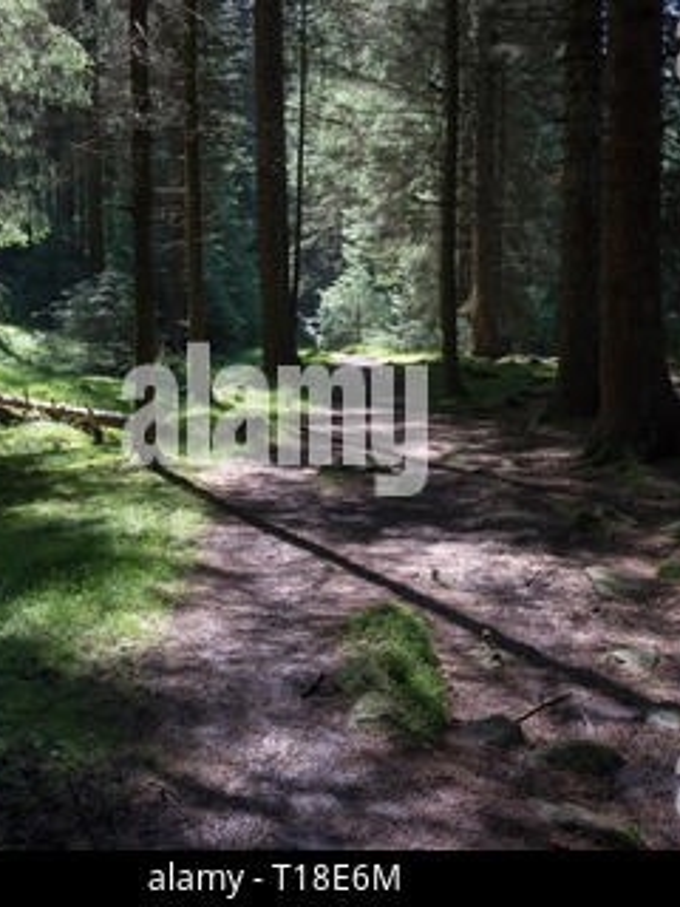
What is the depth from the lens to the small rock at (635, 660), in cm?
496.1
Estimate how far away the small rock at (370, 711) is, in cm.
432.2
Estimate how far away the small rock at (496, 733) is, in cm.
418.8
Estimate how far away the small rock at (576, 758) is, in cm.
392.4
